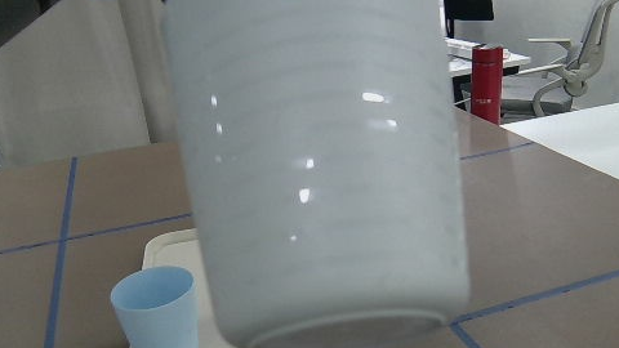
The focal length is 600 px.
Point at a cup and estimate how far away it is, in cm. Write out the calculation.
Position in the image: (163, 335)
Edge pixels: (122, 325), (196, 315)
Span in the image = √((196 - 122)² + (325 - 315)²) = 75 px
True span ≈ 6.6 cm
Depth = focal length × true span / span in the image = 600 × 6.6 / 75 = 52.8 cm
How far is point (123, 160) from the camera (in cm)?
116.7
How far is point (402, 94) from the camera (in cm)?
15.7
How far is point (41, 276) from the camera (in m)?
0.773
